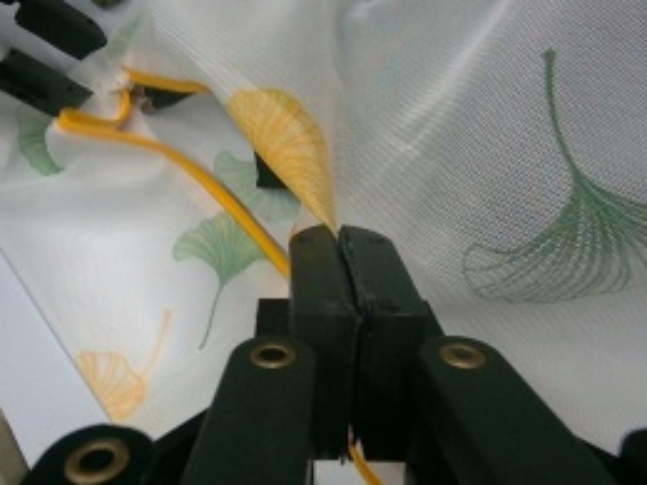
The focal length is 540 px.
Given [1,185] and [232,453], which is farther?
[1,185]

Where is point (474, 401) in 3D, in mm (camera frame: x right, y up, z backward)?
(17, -19, -64)

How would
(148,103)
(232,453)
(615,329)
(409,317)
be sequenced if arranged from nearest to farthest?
(232,453), (409,317), (615,329), (148,103)

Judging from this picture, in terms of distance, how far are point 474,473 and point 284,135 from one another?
0.125 metres

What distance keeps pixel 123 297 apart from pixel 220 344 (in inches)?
1.95

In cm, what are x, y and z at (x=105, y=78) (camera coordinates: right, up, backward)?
(-10.9, 8.2, -26.2)

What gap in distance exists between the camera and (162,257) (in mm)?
229

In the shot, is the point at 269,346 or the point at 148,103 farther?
the point at 148,103

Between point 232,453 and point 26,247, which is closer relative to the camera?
point 232,453

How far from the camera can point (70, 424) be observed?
20.4 centimetres

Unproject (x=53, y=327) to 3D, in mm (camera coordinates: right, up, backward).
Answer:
(-115, -36, -222)

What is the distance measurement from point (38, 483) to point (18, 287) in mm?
210

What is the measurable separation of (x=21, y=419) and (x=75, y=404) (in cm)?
2.3

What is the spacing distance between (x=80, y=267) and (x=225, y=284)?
0.069 metres

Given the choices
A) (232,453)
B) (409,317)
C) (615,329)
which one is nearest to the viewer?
(232,453)

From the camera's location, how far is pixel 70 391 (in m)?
0.209

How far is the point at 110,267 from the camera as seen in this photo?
231 millimetres

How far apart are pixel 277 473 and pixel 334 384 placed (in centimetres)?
3.0

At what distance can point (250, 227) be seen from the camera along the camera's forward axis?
0.224 meters

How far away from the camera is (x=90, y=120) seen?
258 mm

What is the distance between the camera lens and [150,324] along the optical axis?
0.217 metres

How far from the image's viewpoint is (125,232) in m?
0.237

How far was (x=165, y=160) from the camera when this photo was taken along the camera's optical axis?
0.250 metres
